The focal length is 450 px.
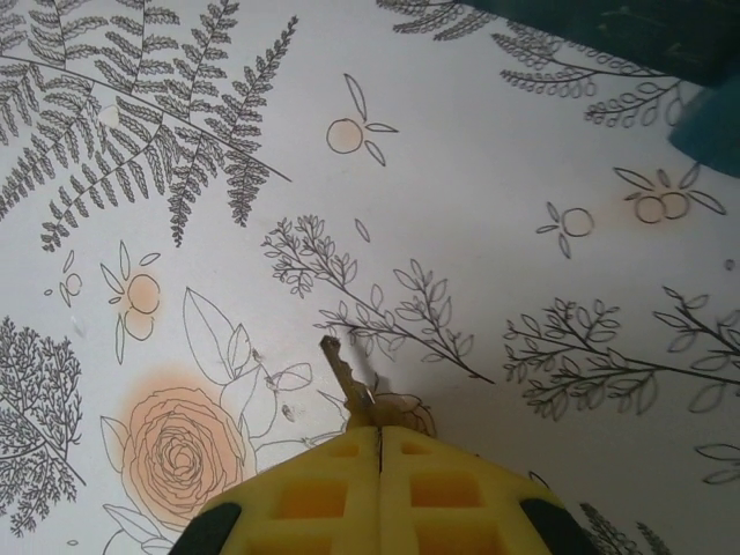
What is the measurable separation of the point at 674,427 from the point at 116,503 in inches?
5.38

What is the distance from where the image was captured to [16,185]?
13.0cm

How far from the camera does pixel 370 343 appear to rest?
0.328 ft

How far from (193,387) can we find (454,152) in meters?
0.085

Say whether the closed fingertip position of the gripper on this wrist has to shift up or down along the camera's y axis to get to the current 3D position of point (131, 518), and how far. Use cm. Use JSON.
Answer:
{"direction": "down", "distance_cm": 3.0}

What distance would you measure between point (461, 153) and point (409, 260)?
2.5cm

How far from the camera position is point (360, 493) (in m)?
0.067

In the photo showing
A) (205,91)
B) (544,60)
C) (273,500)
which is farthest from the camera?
(205,91)

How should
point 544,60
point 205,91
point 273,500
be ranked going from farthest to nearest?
point 205,91 → point 544,60 → point 273,500

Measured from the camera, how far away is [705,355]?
8.2 cm

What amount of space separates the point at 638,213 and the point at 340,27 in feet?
0.242

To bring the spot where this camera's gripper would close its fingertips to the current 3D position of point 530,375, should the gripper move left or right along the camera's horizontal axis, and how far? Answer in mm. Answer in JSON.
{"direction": "right", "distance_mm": 30}

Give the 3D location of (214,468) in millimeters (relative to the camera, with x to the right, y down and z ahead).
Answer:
(-40, 48, 113)

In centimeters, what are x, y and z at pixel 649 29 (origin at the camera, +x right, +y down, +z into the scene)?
(5.1, -4.6, 8.3)

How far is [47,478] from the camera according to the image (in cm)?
12.9

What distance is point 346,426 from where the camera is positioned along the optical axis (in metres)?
0.102

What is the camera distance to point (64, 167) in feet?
0.409

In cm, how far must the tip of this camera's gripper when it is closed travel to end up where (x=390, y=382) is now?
1.4

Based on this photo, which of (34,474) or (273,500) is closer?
(273,500)

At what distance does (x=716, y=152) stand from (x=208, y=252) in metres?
0.108

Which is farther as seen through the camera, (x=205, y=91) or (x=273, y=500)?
(x=205, y=91)

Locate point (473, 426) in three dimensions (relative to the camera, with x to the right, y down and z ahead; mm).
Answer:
(21, 31, 94)

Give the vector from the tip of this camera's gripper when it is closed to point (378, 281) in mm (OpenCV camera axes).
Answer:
(0, -35, 6)

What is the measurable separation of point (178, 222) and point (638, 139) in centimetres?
10.4

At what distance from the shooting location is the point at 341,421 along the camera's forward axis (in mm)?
102

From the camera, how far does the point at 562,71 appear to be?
8.7 cm
